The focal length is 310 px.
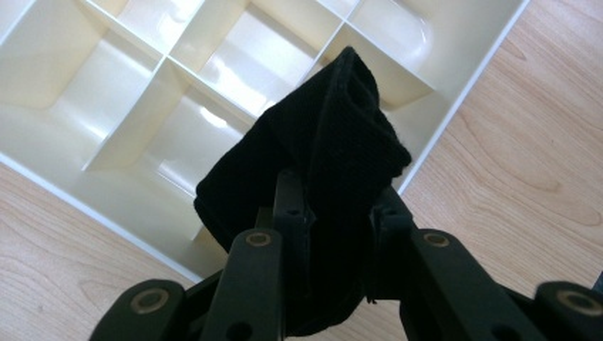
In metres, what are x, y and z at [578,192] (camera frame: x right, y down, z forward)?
(0.197, 0.016, 0.218)

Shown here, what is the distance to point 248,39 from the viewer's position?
0.192 meters

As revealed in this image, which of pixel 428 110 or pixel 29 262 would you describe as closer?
pixel 428 110

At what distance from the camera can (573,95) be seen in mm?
218

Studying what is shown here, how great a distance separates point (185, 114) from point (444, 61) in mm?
159

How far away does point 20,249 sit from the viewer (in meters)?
0.179

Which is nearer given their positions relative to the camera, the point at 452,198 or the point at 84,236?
the point at 84,236

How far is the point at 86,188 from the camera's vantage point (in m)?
0.124

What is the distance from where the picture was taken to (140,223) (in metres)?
0.128

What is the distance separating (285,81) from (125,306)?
0.162 m

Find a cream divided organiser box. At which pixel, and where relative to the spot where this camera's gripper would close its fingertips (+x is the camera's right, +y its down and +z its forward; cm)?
(107, 107), offset (-12.4, -4.4, 7.1)

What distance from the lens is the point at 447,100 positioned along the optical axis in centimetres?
13.6

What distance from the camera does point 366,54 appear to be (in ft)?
0.538

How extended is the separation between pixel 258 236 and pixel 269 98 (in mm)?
136

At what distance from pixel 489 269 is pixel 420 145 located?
137 millimetres

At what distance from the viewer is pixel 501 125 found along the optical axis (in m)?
0.211

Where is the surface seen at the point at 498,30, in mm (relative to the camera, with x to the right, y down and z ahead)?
(86, -61, 133)

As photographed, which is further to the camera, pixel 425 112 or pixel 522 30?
pixel 522 30

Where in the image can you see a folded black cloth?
(320,164)
